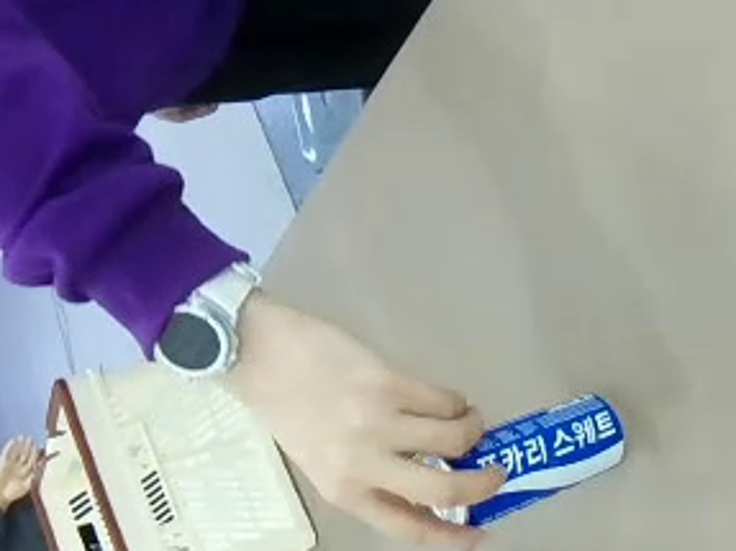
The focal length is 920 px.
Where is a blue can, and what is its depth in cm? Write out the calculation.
Pixel: (555, 449)
Edges: (511, 423), (543, 496)
Apparent size = √((543 − 511)² + (496 − 423)²) = 80 px
Physical size ≈ 4.7 cm
Distance from the camera = focal length × physical size / apparent size = 920 × 4.7 / 80 = 54.0 cm
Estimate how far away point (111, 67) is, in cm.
67.3
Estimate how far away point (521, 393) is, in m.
0.650
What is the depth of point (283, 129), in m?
2.556
